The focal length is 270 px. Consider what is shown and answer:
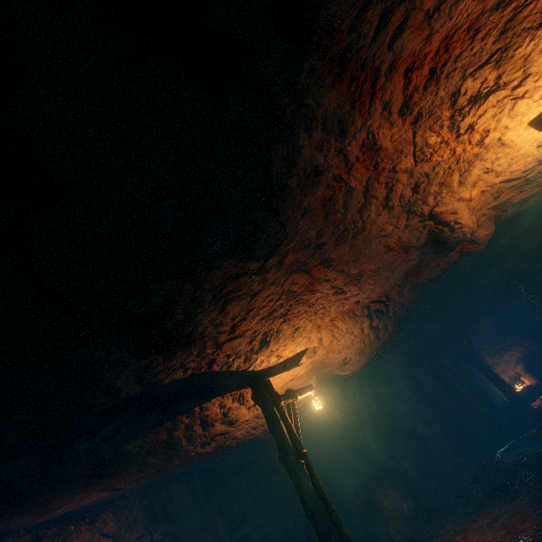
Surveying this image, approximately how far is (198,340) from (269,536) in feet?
31.9

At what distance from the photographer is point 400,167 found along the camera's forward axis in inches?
188

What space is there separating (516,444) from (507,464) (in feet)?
4.88

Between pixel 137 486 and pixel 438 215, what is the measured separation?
12997 mm

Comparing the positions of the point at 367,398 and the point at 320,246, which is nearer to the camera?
the point at 320,246

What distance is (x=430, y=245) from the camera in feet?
21.8

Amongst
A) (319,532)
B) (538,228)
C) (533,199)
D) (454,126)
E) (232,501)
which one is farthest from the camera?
(232,501)

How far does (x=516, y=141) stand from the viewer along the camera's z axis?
15.9 feet

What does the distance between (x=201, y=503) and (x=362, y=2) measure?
15.2 metres

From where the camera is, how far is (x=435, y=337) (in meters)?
13.2

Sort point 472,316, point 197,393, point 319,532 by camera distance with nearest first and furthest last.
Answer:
point 319,532
point 197,393
point 472,316

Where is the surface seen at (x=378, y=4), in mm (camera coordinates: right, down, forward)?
(963, -2374, 2416)

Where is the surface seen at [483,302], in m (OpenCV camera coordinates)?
(10.10, 1.51, 12.85)

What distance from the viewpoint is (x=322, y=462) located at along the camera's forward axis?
1120cm

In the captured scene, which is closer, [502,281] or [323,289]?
[323,289]

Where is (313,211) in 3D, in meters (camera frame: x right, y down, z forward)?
(0.70, -0.98, 4.46)

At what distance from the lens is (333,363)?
9273mm

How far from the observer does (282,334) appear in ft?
20.9

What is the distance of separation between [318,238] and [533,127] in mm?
4102

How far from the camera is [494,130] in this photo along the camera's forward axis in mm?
4574

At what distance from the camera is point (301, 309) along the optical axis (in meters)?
6.43

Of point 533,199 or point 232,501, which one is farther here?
point 232,501

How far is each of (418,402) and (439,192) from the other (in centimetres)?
1145
